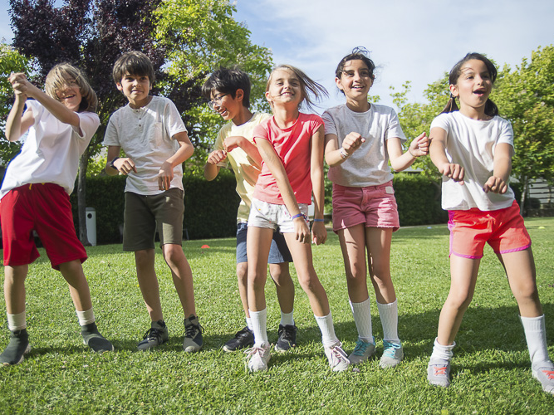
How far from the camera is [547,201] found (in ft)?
92.3

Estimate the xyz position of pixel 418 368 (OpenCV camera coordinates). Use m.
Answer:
(0.83, 0.95, 2.72)

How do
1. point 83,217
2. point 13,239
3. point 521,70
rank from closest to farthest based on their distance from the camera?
1. point 13,239
2. point 83,217
3. point 521,70

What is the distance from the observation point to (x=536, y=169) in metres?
21.8

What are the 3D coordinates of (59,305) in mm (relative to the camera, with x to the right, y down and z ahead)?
(-2049, 919, 4327)

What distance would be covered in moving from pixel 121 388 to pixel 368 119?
2167mm

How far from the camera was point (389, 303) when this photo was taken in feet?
9.63

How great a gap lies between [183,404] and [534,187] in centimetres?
2918

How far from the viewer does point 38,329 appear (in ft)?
11.5

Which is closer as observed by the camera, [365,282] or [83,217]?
[365,282]

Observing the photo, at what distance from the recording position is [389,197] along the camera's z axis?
9.67ft

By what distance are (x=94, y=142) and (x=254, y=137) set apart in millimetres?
12159

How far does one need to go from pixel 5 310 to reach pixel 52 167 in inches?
73.7

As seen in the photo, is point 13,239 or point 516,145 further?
point 516,145

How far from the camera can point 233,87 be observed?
3.31 m

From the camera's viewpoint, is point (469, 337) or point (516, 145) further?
point (516, 145)

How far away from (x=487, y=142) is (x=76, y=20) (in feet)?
43.1

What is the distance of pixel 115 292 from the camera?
194 inches

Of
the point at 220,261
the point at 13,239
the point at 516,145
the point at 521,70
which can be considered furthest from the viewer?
the point at 521,70

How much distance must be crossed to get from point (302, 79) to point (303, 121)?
32 cm

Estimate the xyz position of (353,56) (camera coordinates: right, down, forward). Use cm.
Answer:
(51, -101, 306)

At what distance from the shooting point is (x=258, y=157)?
310cm

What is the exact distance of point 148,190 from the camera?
323 centimetres
